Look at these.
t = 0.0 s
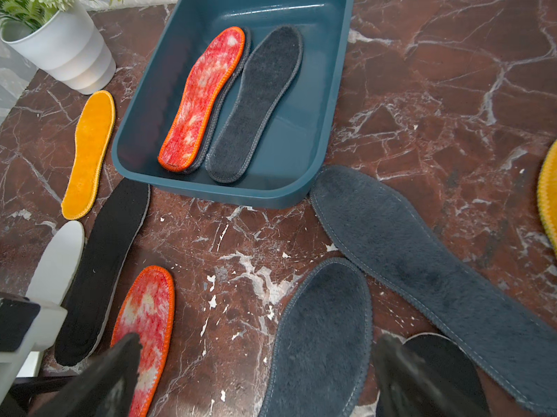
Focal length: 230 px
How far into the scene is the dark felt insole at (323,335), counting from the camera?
22.4 centimetres.
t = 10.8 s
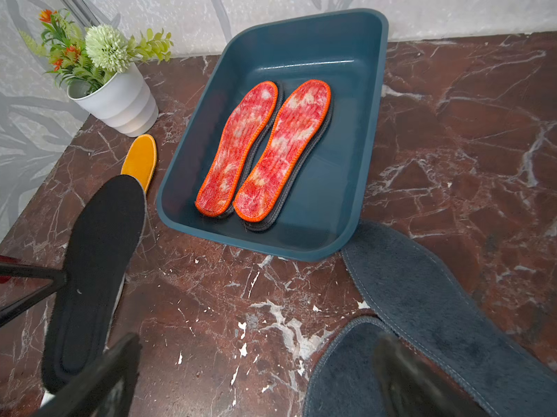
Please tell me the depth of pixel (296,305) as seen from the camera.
27.5 centimetres.
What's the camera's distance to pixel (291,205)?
32.5 centimetres.
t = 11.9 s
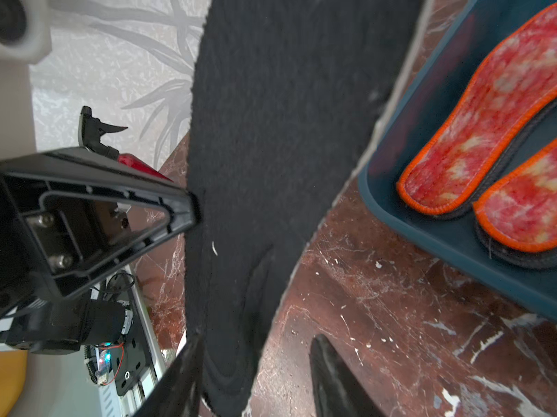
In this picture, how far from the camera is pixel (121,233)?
13.4 centimetres.
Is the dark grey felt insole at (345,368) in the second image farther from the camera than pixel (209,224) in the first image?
No.
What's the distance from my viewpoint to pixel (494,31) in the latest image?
27.4 centimetres.
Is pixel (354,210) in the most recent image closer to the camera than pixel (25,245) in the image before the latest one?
Yes.
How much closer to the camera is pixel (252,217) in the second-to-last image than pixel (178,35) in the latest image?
19.4 centimetres.
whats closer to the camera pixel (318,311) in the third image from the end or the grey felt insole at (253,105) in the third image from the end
Pixel (318,311) in the third image from the end.
